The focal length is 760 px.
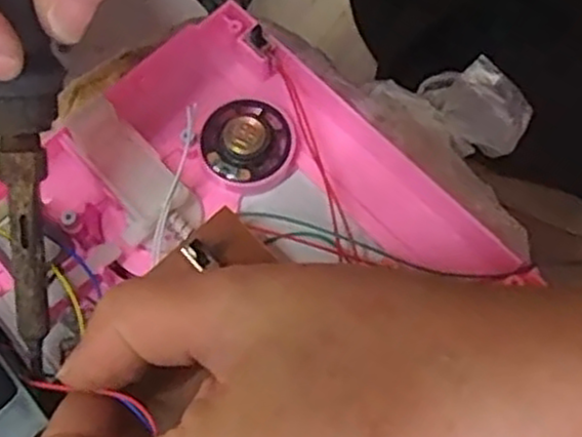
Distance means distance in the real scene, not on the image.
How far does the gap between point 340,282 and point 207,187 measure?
89 mm

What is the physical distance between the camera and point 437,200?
23.4 cm

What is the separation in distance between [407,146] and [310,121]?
0.101 ft

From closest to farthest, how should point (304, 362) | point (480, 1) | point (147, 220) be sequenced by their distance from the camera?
point (304, 362) < point (147, 220) < point (480, 1)

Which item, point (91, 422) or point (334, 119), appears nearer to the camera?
point (91, 422)

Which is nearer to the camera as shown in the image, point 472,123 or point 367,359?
point 367,359

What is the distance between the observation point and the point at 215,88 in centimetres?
24.9

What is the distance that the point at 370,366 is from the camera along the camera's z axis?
0.145 m

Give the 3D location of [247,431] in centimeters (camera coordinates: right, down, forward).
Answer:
(-0.8, 3.7, 13.3)

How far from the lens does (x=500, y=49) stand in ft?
1.029

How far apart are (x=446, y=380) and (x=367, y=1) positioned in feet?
0.834

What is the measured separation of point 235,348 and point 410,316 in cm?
3.6

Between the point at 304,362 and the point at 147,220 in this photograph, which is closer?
the point at 304,362

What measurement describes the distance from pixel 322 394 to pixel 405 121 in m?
0.124

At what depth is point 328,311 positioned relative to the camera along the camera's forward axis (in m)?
0.153

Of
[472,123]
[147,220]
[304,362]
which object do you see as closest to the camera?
[304,362]

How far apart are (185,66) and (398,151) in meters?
0.074

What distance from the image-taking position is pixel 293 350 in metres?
0.146

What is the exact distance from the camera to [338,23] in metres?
0.390

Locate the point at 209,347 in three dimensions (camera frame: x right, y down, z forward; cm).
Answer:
(-1.8, 2.7, 16.2)

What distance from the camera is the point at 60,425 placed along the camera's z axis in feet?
0.569

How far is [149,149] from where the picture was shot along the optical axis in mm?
234

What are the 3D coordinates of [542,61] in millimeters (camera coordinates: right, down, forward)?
(98, -63, 309)
